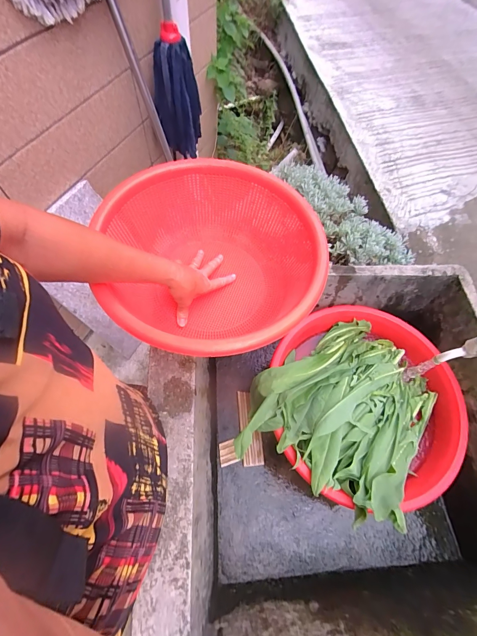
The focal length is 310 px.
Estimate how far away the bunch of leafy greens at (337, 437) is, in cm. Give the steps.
Endpoints: (357, 320), (317, 495)
True span ≈ 36.8 cm
Apparent span = √((357 - 317)² + (495 - 320)²) = 180 px
Depth = focal length · true span / apparent span = 310 · 36.8 / 180 = 63.4 cm
